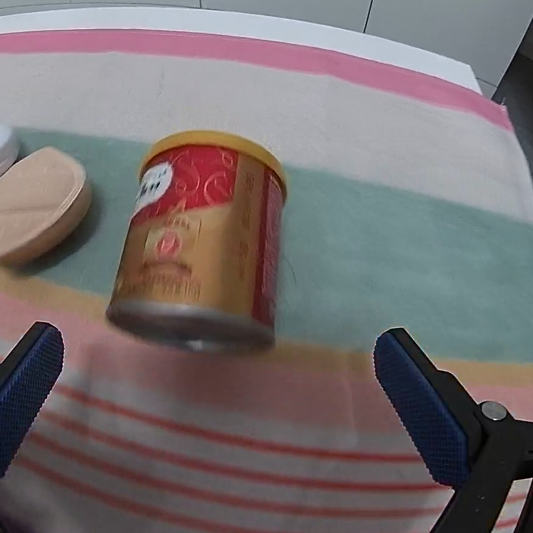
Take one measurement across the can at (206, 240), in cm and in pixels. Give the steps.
Actual size ≈ 4.7 cm
Edge pixels: (130, 222), (278, 257)
Apparent size = √((278 − 130)² + (257 − 222)²) = 152 px
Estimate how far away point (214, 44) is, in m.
0.24
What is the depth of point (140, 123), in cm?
20.0
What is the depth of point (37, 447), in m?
0.12
